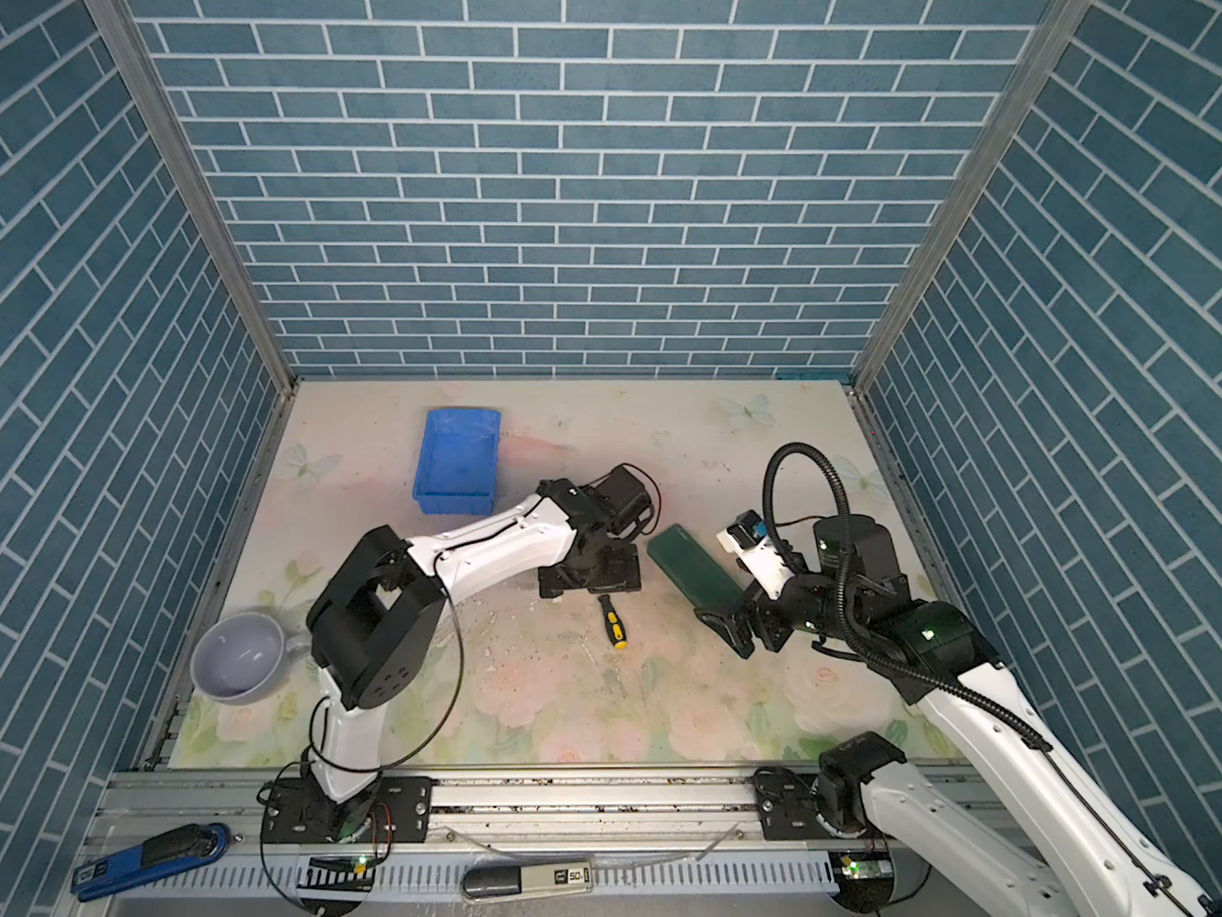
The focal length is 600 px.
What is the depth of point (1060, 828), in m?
0.431
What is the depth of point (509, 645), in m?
0.893
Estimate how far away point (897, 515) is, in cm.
104.5
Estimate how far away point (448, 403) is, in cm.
118.9
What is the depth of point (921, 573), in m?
0.972
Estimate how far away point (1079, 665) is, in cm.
76.1
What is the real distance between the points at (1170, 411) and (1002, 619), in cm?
39.2
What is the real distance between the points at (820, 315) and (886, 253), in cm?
15.3
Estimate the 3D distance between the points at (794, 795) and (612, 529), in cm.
40.9
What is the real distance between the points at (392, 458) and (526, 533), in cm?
58.7
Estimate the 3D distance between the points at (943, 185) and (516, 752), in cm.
105.9
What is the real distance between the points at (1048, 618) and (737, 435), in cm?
52.2
